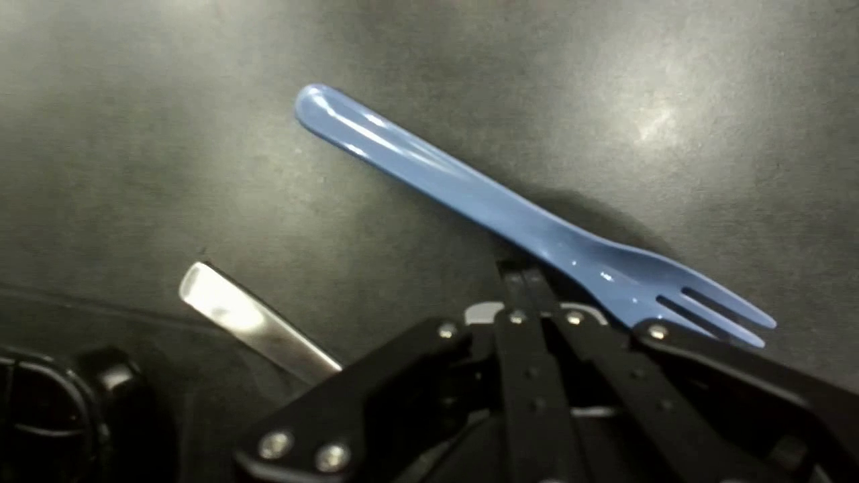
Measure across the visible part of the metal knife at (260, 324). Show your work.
Actual span ~ 1.8 cm
Endpoints: (246, 344), (271, 309)
Span in the image = sqrt((271 - 246)**2 + (344 - 309)**2) = 43 px
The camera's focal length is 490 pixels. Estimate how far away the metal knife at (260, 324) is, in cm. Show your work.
Depth = focal length * actual span / span in the image = 490 * 1.8 / 43 = 20.5 cm
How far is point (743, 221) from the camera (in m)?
0.17
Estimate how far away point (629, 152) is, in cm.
17.1
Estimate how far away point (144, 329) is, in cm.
20.8
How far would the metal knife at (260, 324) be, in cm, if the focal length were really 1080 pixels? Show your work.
Depth = focal length * actual span / span in the image = 1080 * 1.8 / 43 = 45.2 cm
